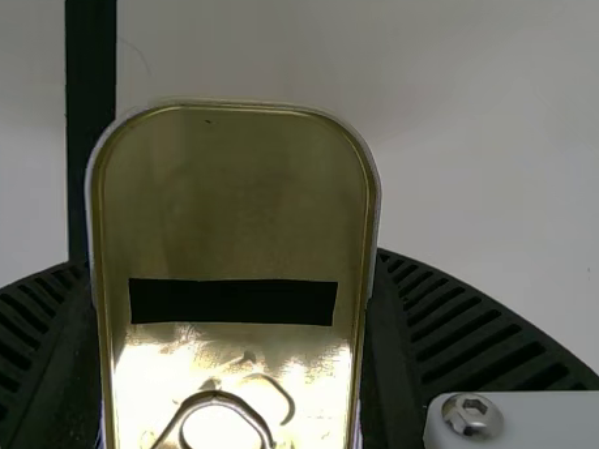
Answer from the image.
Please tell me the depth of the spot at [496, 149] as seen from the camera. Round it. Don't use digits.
Twenty centimetres
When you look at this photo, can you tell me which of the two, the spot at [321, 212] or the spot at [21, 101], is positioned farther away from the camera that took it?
The spot at [21, 101]
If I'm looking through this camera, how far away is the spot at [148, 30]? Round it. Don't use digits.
Eighteen centimetres
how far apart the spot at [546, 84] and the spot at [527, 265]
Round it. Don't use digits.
Seven centimetres
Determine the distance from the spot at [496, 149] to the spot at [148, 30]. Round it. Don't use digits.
Fourteen centimetres
